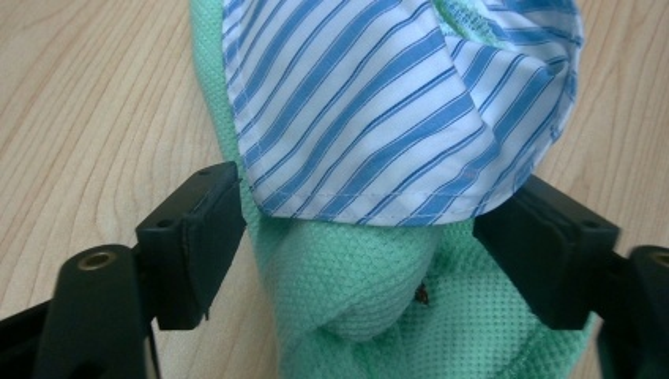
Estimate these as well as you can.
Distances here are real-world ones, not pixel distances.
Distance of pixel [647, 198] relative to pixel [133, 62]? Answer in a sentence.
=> The distance of pixel [133, 62] from pixel [647, 198] is about 210 mm.
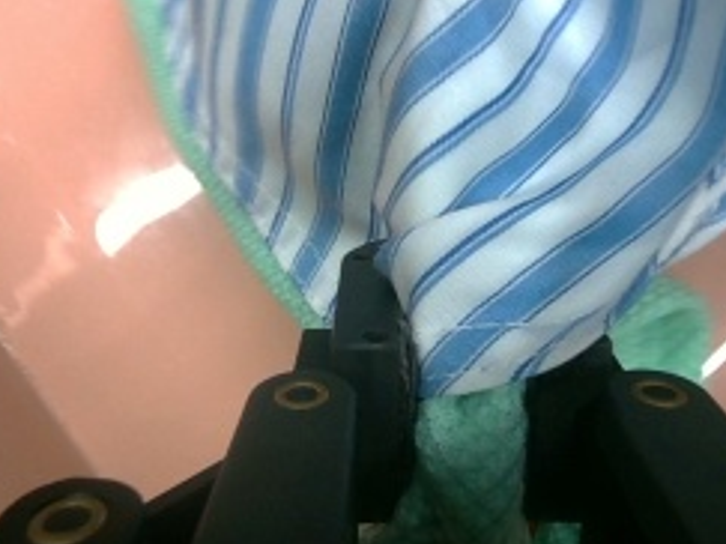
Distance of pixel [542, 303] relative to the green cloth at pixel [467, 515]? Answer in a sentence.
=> The distance of the green cloth at pixel [467, 515] from pixel [542, 303] is about 28 mm.
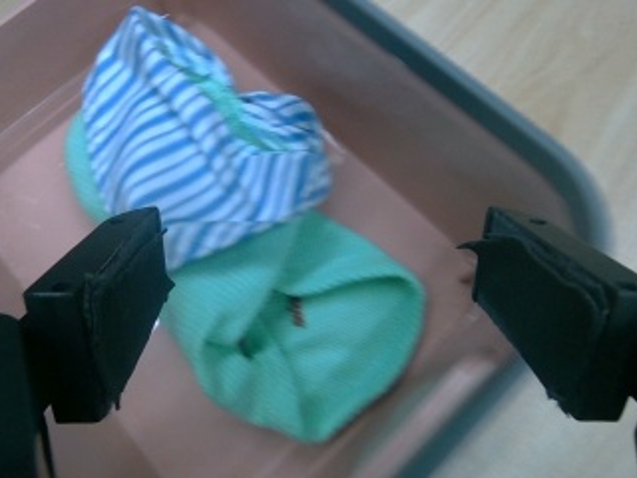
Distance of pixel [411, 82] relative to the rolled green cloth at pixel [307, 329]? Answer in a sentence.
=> The distance of the rolled green cloth at pixel [307, 329] from pixel [411, 82] is about 117 mm.
